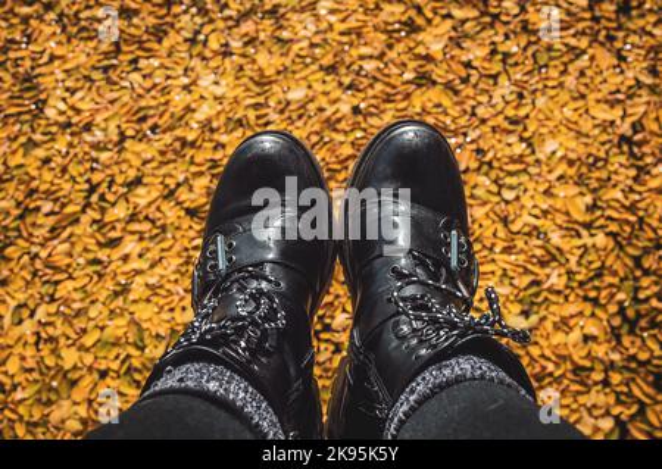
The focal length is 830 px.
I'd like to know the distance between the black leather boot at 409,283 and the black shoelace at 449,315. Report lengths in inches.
Roughly 2.6 inches in a straight line.
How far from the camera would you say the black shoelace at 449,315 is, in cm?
I'd estimate 62.8 centimetres.
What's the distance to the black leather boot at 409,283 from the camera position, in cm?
Roughly 68.7 centimetres from the viewpoint.
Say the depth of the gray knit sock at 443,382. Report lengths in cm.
It's 55.4 centimetres away.
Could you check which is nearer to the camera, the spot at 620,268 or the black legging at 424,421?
Pretty sure it's the black legging at 424,421.
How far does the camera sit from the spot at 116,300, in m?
Roughly 0.827 metres.
